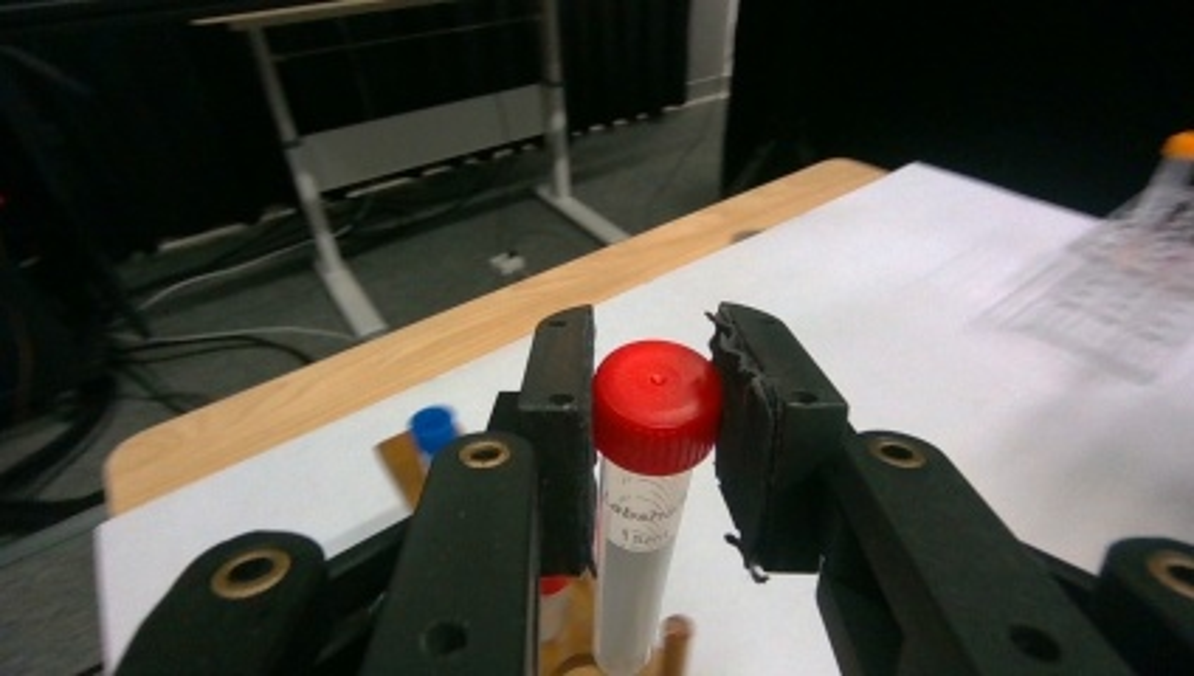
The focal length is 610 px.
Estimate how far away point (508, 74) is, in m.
2.06
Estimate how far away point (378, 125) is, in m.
1.61
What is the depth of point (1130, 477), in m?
0.34
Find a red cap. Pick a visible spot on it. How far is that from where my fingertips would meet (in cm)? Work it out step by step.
Where the fingertips would meet: pixel (648, 379), depth ≈ 11.4 cm
Red cap: pixel (657, 384), depth ≈ 9.6 cm
Ahead = object depth - fingertip depth = 9.6 - 11.4 = -1.8 cm
Right of the fingertips ≈ 0.0 cm
Down from the fingertips ≈ 0.0 cm
Distance = √(ahead² + right² + down²) = √((-1.8)² + 0.0² + 0.0²) = 1.8 cm
